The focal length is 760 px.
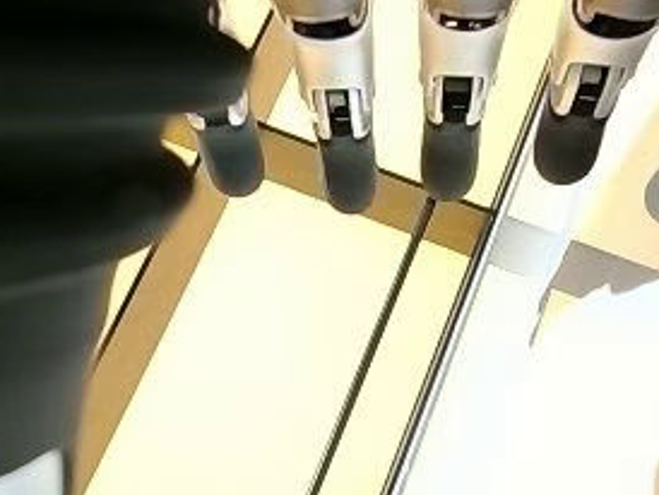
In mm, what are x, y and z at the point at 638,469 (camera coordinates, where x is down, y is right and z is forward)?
(46, 64, 150)

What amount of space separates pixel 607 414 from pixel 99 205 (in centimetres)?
15.4

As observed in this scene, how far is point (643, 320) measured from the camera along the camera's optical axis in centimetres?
18.5

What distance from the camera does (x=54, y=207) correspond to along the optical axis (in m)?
0.062

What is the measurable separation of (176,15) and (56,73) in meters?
0.011

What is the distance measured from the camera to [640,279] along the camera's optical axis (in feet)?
0.644

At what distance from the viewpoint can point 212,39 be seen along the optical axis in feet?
0.219

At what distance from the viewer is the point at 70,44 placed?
0.195 ft

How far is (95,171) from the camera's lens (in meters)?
0.064

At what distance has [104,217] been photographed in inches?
2.51

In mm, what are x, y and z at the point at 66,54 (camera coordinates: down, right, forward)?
(-14, -19, 59)

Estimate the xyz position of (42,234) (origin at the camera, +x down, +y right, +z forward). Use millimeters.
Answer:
(-1, -22, 62)

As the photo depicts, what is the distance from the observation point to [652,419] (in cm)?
15.5

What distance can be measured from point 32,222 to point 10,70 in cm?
1.1

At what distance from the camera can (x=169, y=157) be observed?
6.7 centimetres
